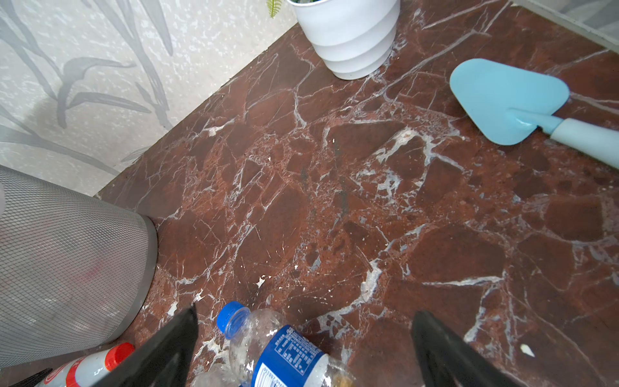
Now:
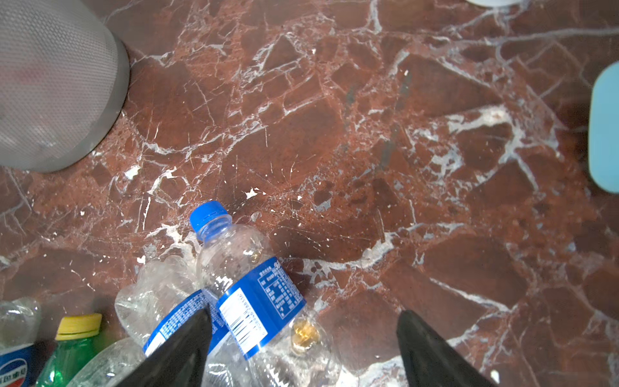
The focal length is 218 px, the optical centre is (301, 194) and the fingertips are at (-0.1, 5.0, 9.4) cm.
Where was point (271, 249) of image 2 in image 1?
[288, 321]
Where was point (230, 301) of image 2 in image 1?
[259, 378]
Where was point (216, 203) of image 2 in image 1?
[234, 302]
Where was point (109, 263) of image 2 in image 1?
out of view
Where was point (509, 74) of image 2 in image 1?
[400, 105]
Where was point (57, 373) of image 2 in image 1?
out of view
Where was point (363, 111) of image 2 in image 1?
[316, 180]
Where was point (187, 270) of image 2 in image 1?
[230, 374]
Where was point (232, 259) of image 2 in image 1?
[261, 345]
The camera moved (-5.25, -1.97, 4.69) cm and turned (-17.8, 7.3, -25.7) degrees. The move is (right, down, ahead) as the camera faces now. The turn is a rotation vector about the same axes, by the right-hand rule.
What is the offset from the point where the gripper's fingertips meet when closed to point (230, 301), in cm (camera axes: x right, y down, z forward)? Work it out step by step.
Same point in image 1: (259, 378)
Lens distortion: small, but non-square pixels can throw off triangulation
Depth by eye: about 14.9 cm
Right of the camera: about -4.8 cm
Down from the camera: about 6.8 cm
From the fingertips = (right, down, depth) - fingertips = (-4.8, 6.8, 14.9) - (-0.1, 5.0, 9.4) = (-4.7, 1.8, 5.5) cm
Is that point where the fingertips would close? no
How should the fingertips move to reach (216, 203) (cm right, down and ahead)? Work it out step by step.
Same point in image 1: (234, 302)
Lens distortion: small
Corrected for the turn = (234, 302) rotated by (17.8, -7.3, 25.7) degrees = (184, 189)
Shift in x = 184 - 216 = -32 px
Pixels from centre = 184 - 301 = -117 px
Depth = (focal length * move right - pixels from centre * move ahead) / shift = (218 * (-5.25) - (-117) * 4.69) / (-32) = (-1144.5 - (-548.73)) / (-32) = -595.77 / (-32) = 18.6 cm
Right of the camera = (x - centre x) * depth / focal length = (216 - 301) * 18.6 / 218 = -7.3 cm
Down from the camera = (y - centre y) * depth / focal length = (203 - 194) * 18.6 / 218 = 0.8 cm
From the fingertips = (right, down, depth) - fingertips = (-7.3, 0.8, 18.6) - (-0.1, 5.0, 9.4) = (-7.2, -4.2, 9.2) cm
Is that point where the fingertips would close? no
